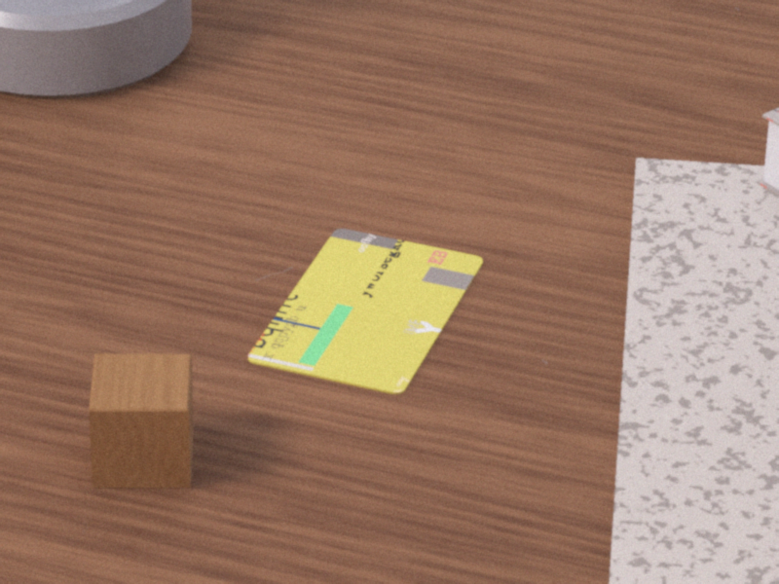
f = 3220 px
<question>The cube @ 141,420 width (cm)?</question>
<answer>My estimate is 3.1cm.</answer>
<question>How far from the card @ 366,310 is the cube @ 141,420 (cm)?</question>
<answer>Straight line: 12.2cm.</answer>
